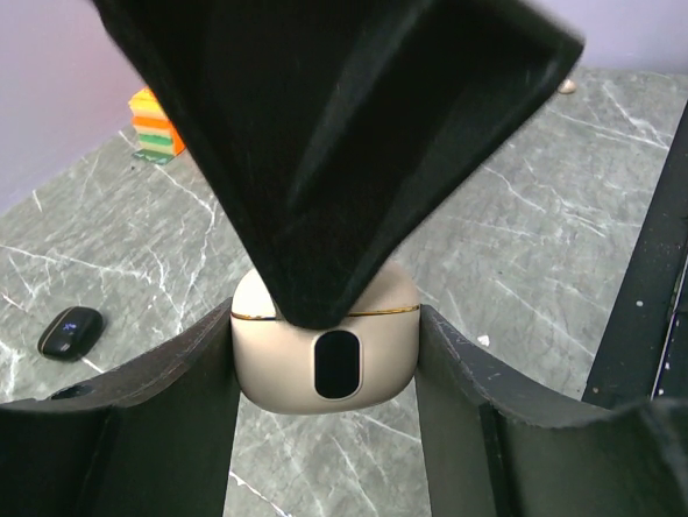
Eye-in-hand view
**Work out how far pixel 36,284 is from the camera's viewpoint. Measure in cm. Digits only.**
49.2

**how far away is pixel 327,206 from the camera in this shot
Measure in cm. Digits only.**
8.8

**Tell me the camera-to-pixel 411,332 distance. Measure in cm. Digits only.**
12.5

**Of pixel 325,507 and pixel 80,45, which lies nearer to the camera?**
pixel 325,507

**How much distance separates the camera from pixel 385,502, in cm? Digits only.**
27.8

